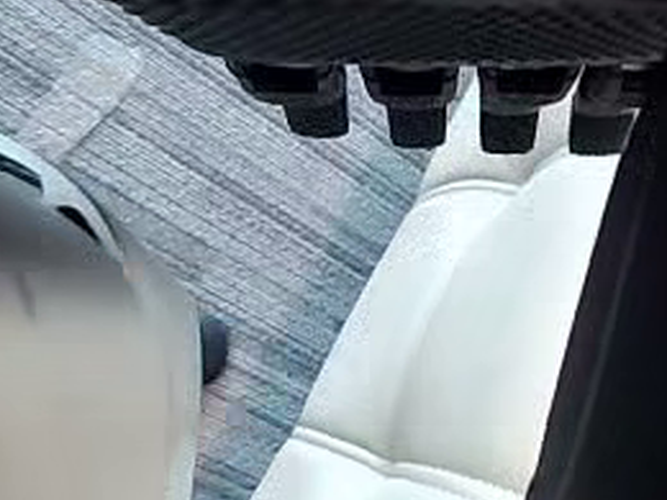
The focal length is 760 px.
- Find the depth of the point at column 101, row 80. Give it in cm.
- 63.3 centimeters
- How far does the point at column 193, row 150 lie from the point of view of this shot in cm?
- 64.9 centimeters
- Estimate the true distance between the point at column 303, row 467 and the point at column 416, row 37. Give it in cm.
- 47.8 centimeters
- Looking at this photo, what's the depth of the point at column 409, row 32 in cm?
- 6.5 centimeters
